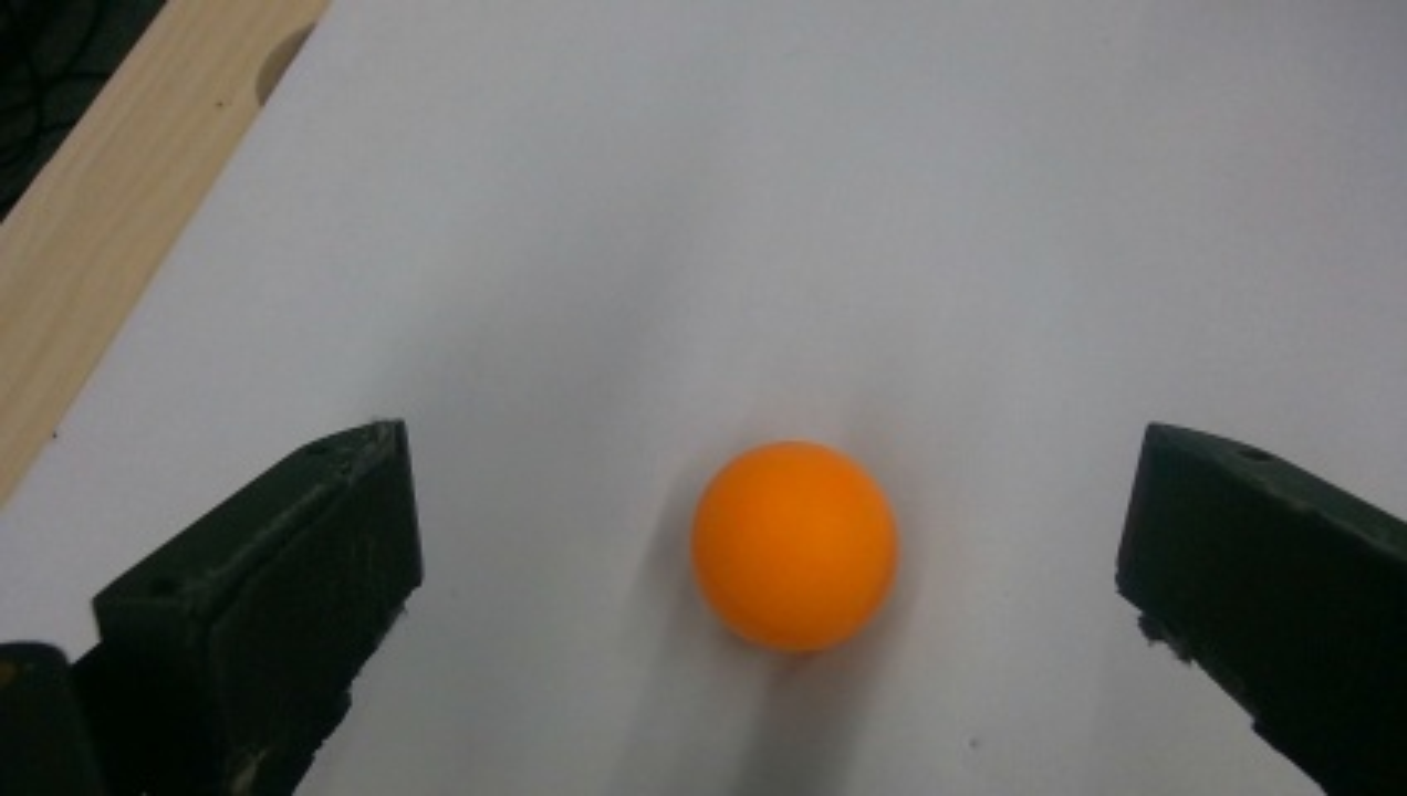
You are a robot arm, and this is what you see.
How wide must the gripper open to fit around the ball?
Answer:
Around 1.5 inches
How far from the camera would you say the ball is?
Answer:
Around 5.0 inches
